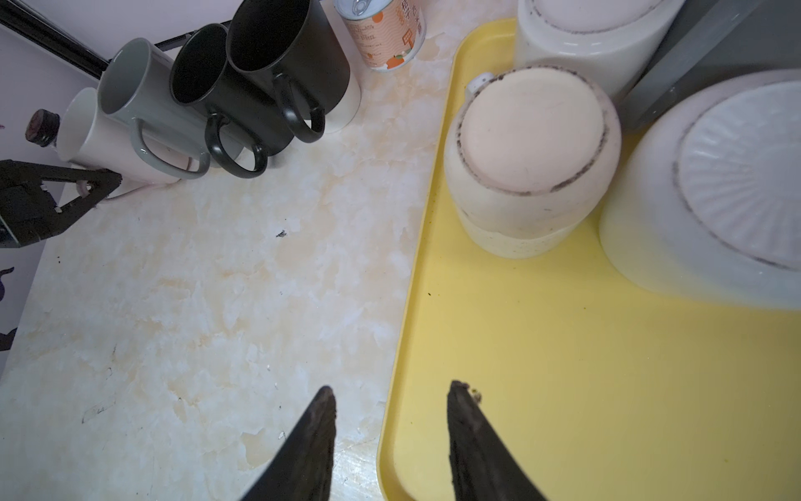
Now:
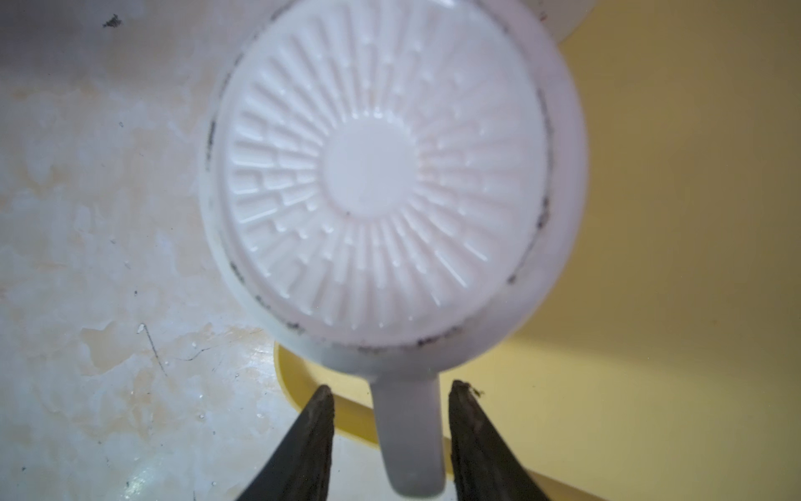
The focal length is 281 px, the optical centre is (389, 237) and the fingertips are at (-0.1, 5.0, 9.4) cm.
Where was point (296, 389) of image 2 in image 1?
[391, 494]
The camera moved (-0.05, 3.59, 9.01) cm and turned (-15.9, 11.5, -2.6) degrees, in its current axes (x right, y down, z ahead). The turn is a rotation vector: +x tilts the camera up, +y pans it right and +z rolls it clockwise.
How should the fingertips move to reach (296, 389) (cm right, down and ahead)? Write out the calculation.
Match in image 1: (391, 494)
Lens distortion: small
Without the rotation = (391, 494) rotated by (15.9, -11.5, 2.6) degrees = (330, 379)
Disparity in x = 330 - 296 = 34 px
Pixels from centre = 330 - 389 = -59 px
Depth = (focal length × move right - pixels from centre × move ahead) / disparity = (281 × (-0.05) - (-59) × 9.01) / 34 = (-14.05 - (-531.59)) / 34 = 517.54 / 34 = 15.2 cm
Right of the camera ≈ -5.0 cm
Down from the camera ≈ 7.7 cm
Offset = (right, down, depth) - fingertips = (-5.0, 7.7, 15.2) - (-0.1, 5.0, 9.4) = (-4.9, 2.7, 5.8) cm
Between the fingers? no
